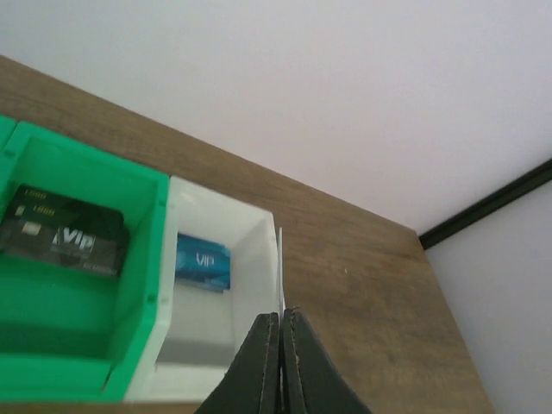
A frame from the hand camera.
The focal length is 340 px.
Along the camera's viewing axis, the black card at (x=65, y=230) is 0.290 meters out.
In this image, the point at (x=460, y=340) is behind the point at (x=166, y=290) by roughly 0.394 meters.
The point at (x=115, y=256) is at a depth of 0.305 meters.
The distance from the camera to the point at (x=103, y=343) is 0.276 meters.
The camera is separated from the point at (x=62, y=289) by 0.278 meters.
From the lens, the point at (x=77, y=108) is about 0.399 meters away.
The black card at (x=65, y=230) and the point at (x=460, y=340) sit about 0.683 meters from each other.
